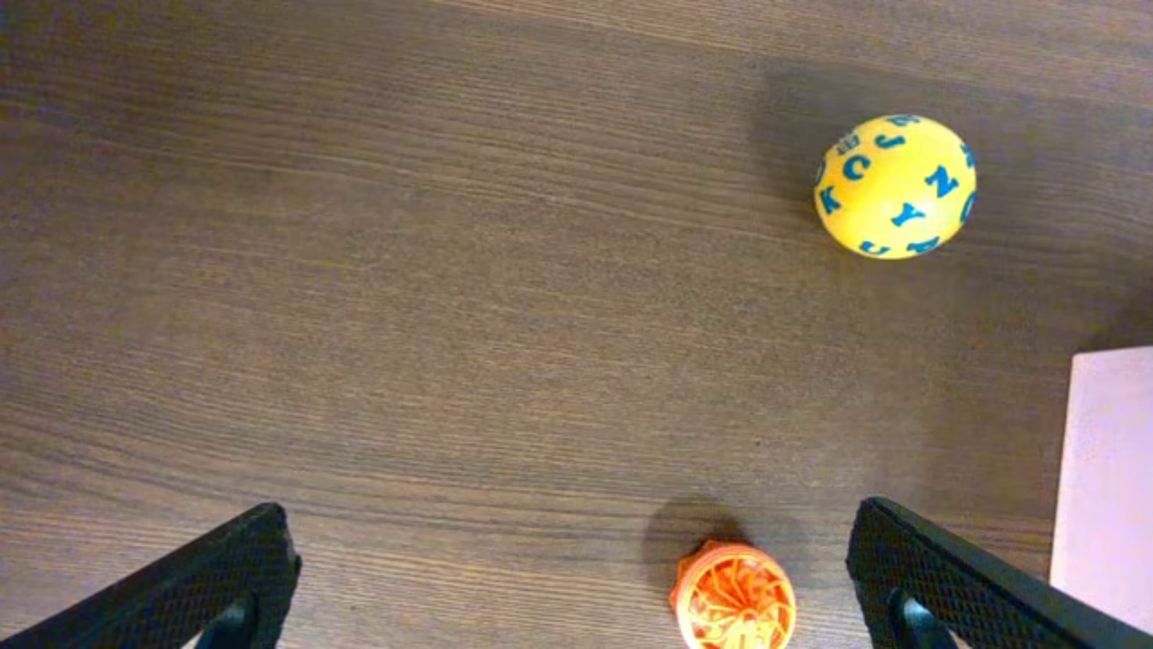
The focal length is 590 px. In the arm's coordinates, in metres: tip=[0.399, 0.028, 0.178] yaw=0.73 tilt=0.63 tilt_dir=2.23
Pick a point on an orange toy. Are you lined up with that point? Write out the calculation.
Orange toy: at (734, 601)
Where the gripper would land if it went straight down: (558, 463)
Error right in the picture ≈ 0.075 m
Error up in the picture ≈ -0.055 m
Picture right, in the arm's axes = (cos(yaw), sin(yaw)) = (cos(0.73), sin(0.73)) = (0.745, 0.667)
Picture up, in the arm's axes = (-sin(yaw), cos(yaw)) = (-0.667, 0.745)
Move = error right * picture right + error up * picture up = 0.075 * (0.745, 0.667) + (-0.055) * (-0.667, 0.745) = (0.093, 0.009) m
Goal = tip + move = (0.399, 0.028) + (0.093, 0.009) = (0.492, 0.037) m
Distance to move = sqrt(0.093^2 + 0.009^2) = 0.093 m
Lined up (within 0.02 m)? 0.093 >= 0.02, so no
